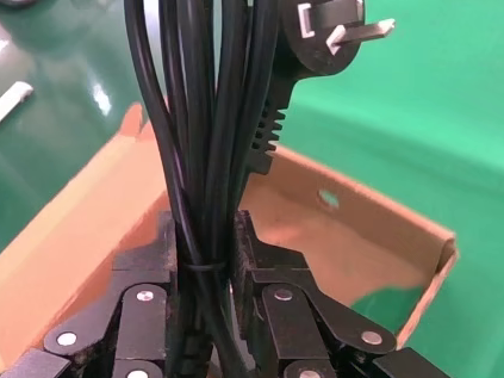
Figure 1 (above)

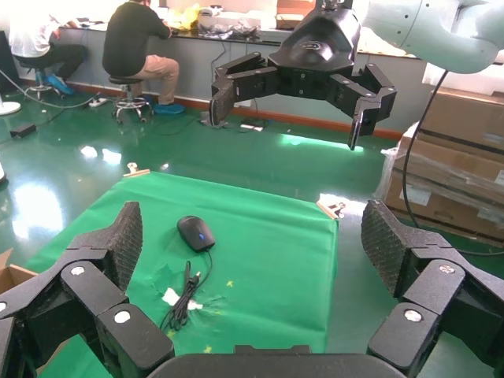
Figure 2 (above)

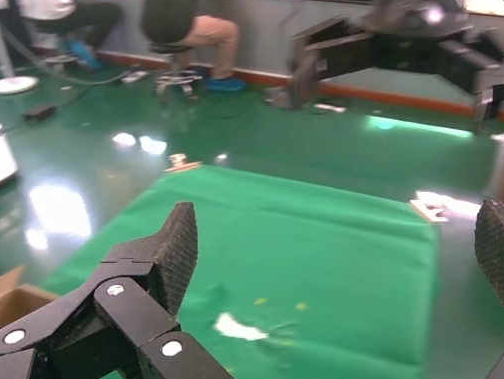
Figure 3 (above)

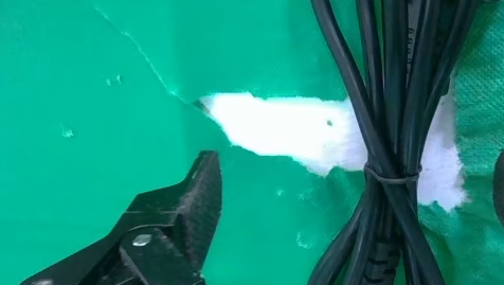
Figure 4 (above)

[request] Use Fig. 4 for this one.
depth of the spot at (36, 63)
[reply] 25 cm.
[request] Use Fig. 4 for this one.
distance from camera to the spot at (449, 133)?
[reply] Approximately 17 cm.
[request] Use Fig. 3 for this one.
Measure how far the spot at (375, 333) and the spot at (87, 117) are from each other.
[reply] I get 323 cm.
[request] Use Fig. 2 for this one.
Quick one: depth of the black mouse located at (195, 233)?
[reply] Its depth is about 72 cm.
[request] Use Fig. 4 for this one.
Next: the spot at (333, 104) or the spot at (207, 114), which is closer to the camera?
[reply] The spot at (333, 104), it seems.
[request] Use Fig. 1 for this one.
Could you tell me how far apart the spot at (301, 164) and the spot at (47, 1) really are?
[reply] Around 189 cm, point to point.
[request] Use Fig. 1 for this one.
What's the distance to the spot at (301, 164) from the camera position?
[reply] Around 36 cm.
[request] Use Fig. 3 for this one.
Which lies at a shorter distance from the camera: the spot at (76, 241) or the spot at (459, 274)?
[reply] The spot at (459, 274) is in front.
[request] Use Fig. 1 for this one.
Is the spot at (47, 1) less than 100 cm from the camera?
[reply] no
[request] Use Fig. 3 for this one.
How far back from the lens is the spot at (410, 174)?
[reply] About 254 cm.
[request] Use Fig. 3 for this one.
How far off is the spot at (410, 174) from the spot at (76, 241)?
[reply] Roughly 186 cm.
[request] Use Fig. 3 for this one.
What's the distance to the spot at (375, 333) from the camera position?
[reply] 59 cm from the camera.
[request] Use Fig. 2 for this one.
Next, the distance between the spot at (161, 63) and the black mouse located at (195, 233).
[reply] Roughly 306 cm.
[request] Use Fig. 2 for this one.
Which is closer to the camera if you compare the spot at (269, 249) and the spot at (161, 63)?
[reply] The spot at (269, 249), by the look of it.
